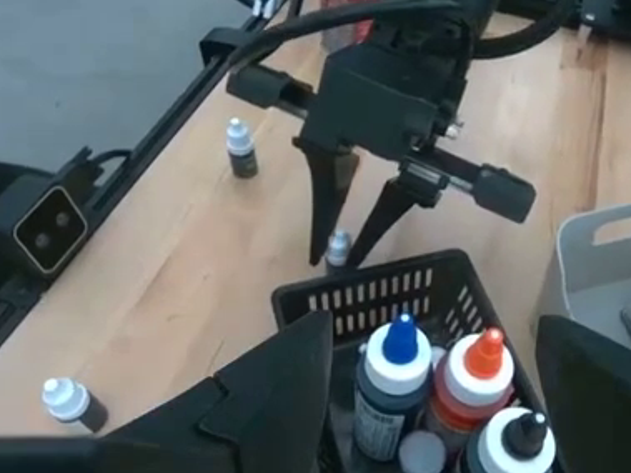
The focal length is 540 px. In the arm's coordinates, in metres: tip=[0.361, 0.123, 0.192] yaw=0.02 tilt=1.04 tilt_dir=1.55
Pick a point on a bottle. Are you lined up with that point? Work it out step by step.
Bottle: at (397, 358)
Spot straight below the gripper: below the image
Gap right in the image ≈ -0.002 m
Gap up in the image ≈ 0.048 m
Image right, in the arm's axes = (cos(yaw), sin(yaw)) = (cos(0.02), sin(0.02)) = (1.000, 0.020)
Image up, in the arm's axes = (-sin(yaw), cos(yaw)) = (-0.020, 1.000)
Move = gap right × image right + gap up × image up = -0.002 × (1.000, 0.020) + 0.048 × (-0.020, 1.000) = (-0.003, 0.048) m
Target = tip + move = (0.361, 0.123) + (-0.003, 0.048) = (0.358, 0.171) m
Length of the move = √((-0.003)² + 0.048²) = 0.048 m
Lined up (within 0.02 m)? 0.048 ≥ 0.02, so no
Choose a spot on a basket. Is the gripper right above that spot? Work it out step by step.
Basket: at (427, 285)
Spot straight below the gripper: below the image
Gap right in the image ≈ 0.020 m
Gap up in the image ≈ 0.127 m
Image right, in the arm's axes = (cos(yaw), sin(yaw)) = (cos(0.02), sin(0.02)) = (1.000, 0.020)
Image up, in the arm's axes = (-sin(yaw), cos(yaw)) = (-0.020, 1.000)
Move = gap right × image right + gap up × image up = 0.020 × (1.000, 0.020) + 0.127 × (-0.020, 1.000) = (0.017, 0.127) m
Target = tip + move = (0.361, 0.123) + (0.017, 0.127) = (0.378, 0.250) m
Length of the move = √(0.017² + 0.127²) = 0.128 m
Lined up (within 0.02 m)? 0.128 ≥ 0.02, so no
